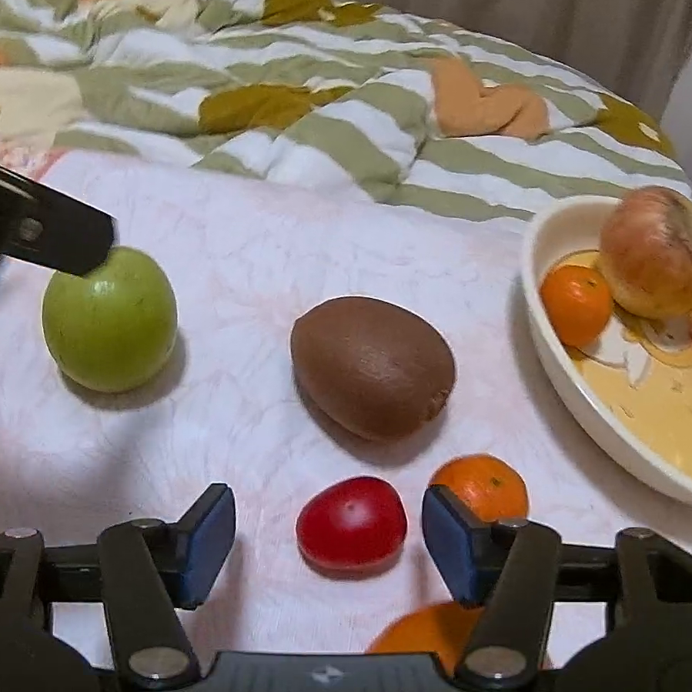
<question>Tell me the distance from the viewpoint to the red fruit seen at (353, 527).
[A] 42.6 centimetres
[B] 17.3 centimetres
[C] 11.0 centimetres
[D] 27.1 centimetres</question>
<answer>B</answer>
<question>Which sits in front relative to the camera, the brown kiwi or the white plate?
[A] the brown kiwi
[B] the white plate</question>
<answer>A</answer>
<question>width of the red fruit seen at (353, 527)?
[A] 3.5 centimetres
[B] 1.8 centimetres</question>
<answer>A</answer>
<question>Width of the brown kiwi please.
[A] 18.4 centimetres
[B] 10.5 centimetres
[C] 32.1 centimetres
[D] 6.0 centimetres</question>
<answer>D</answer>
